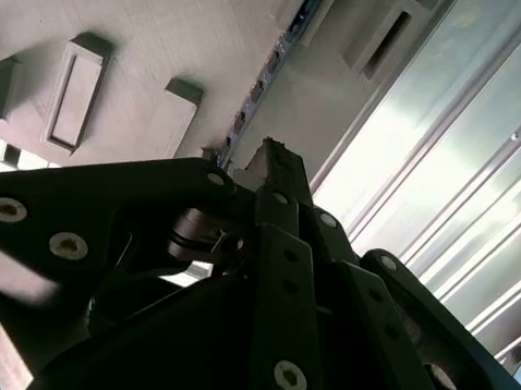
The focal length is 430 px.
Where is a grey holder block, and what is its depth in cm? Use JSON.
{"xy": [87, 52], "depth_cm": 19.3}
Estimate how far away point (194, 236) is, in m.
0.111
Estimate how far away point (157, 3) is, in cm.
19.2
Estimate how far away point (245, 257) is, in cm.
10.0
